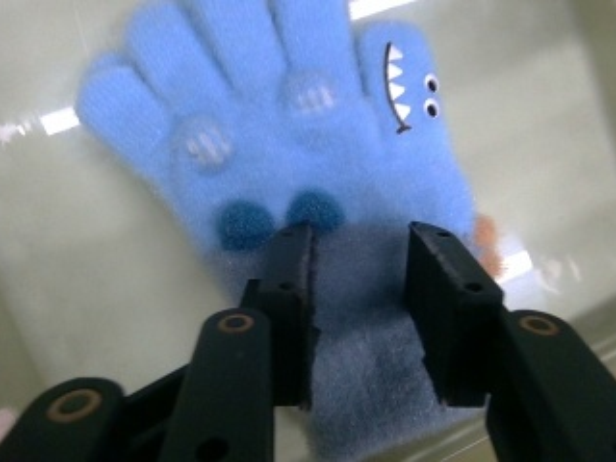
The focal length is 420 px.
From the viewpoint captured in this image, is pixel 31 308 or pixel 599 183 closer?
pixel 31 308

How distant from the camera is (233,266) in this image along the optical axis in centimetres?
9.2

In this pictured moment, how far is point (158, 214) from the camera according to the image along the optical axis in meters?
0.124

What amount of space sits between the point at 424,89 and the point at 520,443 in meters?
0.089

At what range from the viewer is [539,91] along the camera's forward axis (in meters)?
0.137

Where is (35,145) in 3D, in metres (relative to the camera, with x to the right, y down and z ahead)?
(-0.076, -0.024, 0.119)

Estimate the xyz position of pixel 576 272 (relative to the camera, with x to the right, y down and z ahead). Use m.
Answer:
(0.094, 0.014, 0.141)

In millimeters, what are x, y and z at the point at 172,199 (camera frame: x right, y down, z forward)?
(-33, -8, 105)

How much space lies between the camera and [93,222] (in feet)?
0.399

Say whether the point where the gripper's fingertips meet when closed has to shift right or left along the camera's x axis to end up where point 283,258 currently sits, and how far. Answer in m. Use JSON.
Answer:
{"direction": "left", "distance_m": 0.019}

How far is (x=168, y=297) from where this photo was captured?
12.5 centimetres

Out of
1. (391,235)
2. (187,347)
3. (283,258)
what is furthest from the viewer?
(187,347)

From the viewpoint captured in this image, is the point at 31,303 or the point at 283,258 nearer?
the point at 283,258

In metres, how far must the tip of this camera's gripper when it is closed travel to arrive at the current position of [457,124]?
0.059

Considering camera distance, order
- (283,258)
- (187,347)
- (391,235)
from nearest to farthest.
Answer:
(283,258), (391,235), (187,347)

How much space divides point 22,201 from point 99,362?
5.0 cm

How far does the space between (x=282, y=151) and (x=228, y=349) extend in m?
0.059

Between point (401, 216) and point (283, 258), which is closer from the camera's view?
point (283, 258)

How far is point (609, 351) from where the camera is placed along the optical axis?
0.142m

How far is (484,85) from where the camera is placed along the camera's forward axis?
0.442ft

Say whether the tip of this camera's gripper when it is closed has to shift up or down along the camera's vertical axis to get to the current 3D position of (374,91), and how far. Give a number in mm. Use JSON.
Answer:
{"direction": "up", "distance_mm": 45}

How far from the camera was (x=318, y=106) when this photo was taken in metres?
0.108

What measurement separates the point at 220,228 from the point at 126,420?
0.052 m

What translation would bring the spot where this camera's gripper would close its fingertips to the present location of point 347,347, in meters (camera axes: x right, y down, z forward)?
(-0.005, 0.020, -0.014)

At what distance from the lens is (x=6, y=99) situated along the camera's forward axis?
11.7cm

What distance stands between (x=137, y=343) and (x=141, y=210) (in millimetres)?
39

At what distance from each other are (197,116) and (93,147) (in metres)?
0.037
